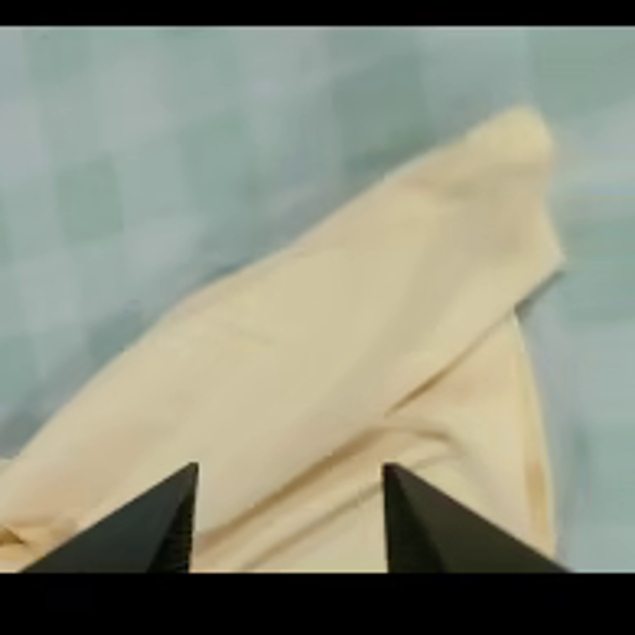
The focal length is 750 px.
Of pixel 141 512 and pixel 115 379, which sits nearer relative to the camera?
pixel 141 512

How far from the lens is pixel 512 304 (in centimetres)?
31.1

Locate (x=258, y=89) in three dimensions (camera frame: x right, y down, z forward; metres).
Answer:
(-0.027, -0.105, 0.346)

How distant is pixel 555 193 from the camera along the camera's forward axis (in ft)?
0.991

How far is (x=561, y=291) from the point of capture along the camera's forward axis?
12.00 inches

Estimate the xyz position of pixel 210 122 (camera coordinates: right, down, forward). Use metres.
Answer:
(-0.051, -0.093, 0.358)

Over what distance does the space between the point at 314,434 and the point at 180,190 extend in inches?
5.43

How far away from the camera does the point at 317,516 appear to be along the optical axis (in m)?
0.337

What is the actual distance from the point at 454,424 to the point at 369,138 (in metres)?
0.129

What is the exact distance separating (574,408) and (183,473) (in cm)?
18.6

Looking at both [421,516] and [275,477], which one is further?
[275,477]

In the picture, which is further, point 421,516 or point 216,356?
point 216,356

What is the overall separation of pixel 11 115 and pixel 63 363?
138 mm

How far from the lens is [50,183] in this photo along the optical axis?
400 millimetres

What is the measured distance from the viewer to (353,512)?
1.114 ft

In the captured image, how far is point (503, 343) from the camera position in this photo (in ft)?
1.037

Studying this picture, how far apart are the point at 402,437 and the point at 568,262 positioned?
102 millimetres

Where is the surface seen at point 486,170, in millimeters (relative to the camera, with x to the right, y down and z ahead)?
(69, -60, 310)

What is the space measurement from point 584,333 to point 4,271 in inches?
12.20

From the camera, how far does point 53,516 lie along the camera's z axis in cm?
37.0

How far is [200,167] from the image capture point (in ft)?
1.192
